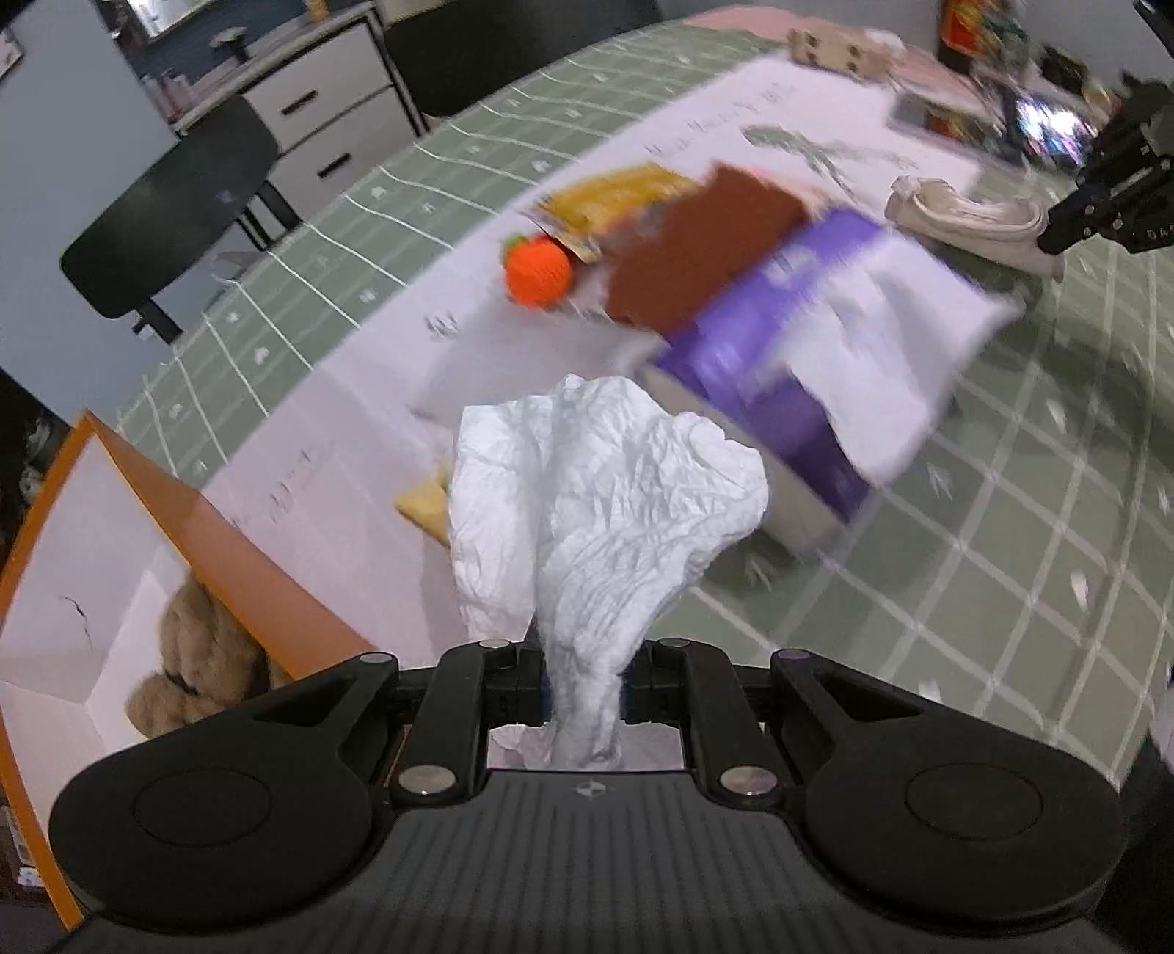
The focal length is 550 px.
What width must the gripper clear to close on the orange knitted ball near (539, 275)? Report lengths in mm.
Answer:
Something like 43 millimetres.
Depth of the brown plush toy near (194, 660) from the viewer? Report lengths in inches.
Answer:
The depth is 8.2 inches.
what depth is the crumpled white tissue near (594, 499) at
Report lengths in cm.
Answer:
13.8 centimetres, roughly.
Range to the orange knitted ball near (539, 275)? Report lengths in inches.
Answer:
The depth is 12.0 inches.
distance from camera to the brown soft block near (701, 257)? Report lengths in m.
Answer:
Around 0.263 metres.
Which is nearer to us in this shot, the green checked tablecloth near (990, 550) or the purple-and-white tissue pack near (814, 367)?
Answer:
It's the purple-and-white tissue pack.
